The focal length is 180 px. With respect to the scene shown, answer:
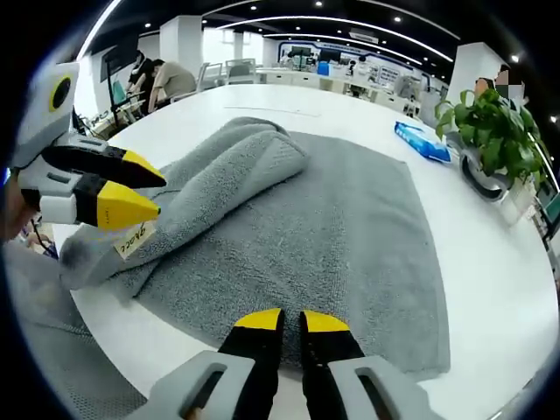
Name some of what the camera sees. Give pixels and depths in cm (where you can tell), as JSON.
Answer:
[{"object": "small label", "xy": [133, 238]}, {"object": "grey towel", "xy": [332, 227], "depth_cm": 16.9}, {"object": "white table", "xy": [490, 262]}, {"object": "blue packet", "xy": [422, 140], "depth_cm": 33.4}, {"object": "potted plant", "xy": [490, 131]}]

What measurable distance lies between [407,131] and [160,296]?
1.922 feet

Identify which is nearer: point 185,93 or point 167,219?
point 167,219

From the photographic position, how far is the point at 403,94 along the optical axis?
208.6 centimetres

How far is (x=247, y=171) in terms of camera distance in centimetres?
16.9

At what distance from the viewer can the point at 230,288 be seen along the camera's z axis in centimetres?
12.5

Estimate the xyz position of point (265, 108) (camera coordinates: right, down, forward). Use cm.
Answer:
(-6.0, -31.8, 43.9)

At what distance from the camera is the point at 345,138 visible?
32.4cm

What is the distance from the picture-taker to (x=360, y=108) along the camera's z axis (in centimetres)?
58.3

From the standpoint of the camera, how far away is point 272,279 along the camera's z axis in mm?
131

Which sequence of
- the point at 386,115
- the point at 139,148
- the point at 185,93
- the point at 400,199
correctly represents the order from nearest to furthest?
the point at 400,199 → the point at 139,148 → the point at 386,115 → the point at 185,93

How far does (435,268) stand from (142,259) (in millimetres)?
272

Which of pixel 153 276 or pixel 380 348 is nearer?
pixel 380 348

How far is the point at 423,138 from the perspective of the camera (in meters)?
0.34

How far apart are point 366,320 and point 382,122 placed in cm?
60.1

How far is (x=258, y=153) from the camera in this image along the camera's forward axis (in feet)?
0.59

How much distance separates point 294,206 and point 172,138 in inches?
12.64

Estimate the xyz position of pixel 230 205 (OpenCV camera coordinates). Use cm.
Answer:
(-5.1, -1.7, 16.0)
